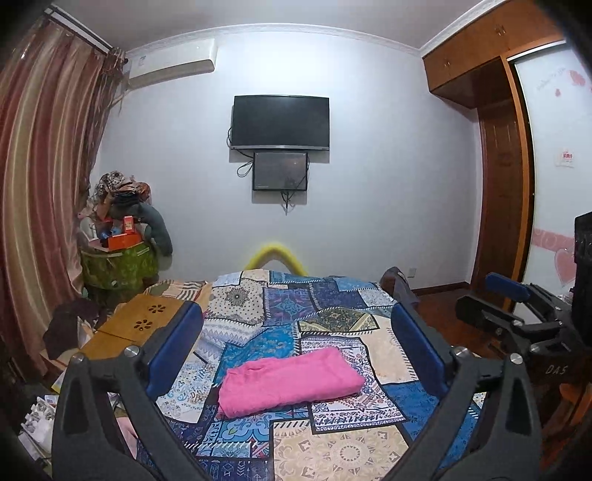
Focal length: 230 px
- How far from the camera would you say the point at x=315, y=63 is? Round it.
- 151 cm, roughly.
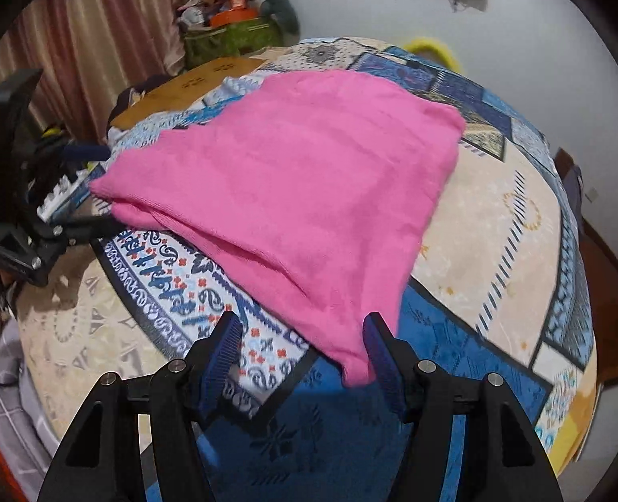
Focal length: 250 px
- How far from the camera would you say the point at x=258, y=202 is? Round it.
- 16 cm, roughly.
